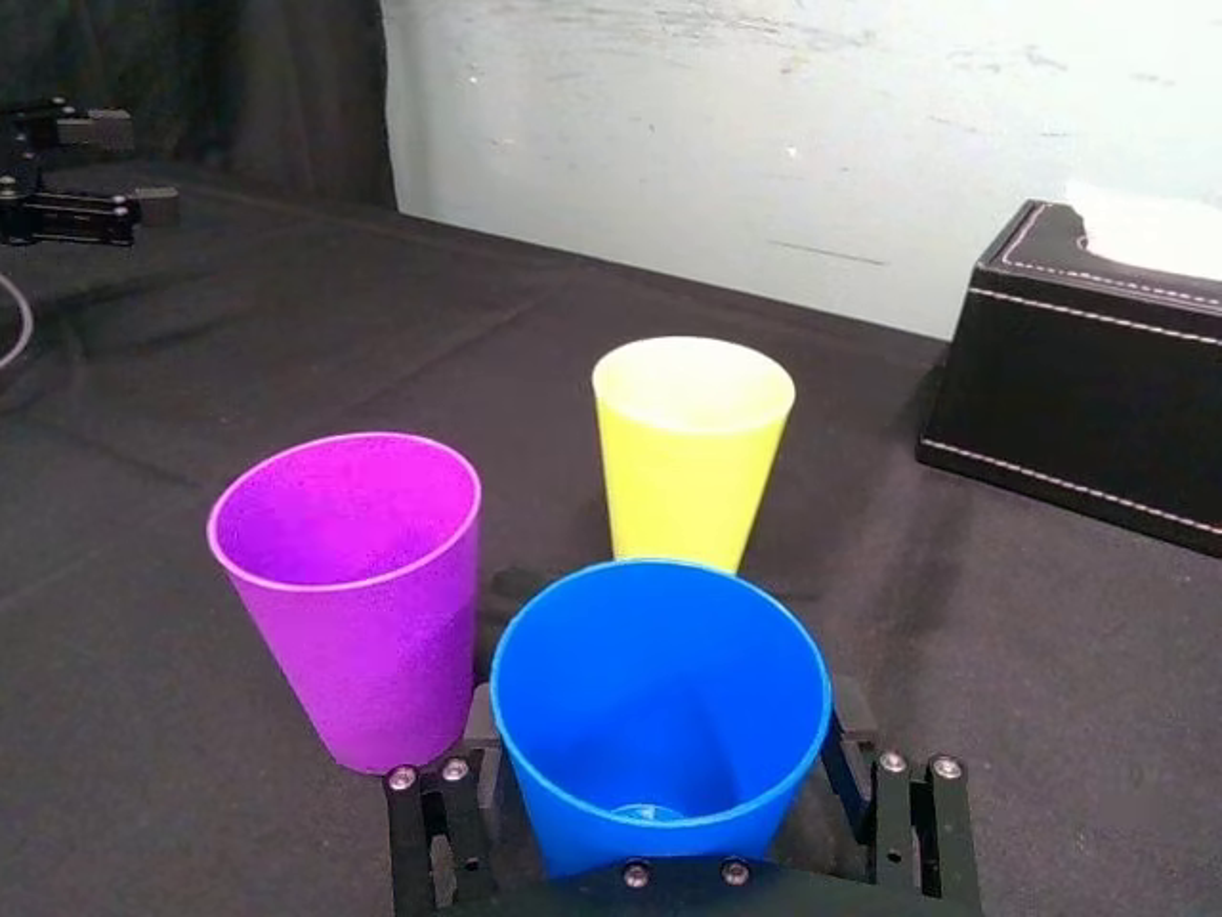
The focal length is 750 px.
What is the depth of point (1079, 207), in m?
0.317
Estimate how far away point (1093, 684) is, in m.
0.246
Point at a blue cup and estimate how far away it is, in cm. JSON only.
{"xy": [659, 734], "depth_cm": 18.7}
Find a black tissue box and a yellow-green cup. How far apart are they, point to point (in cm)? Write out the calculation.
Black tissue box: at (1098, 383), depth ≈ 29.3 cm
Yellow-green cup: at (692, 449), depth ≈ 21.6 cm
Difference in the image plane ≈ 17.0 cm
Depth difference = 29.3 - 21.6 = 7.7 cm
Straight-line distance = √(difference in the image plane² + depth difference²) = √(17.0² + 7.7²) = 18.7 cm
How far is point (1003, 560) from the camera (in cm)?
29.7
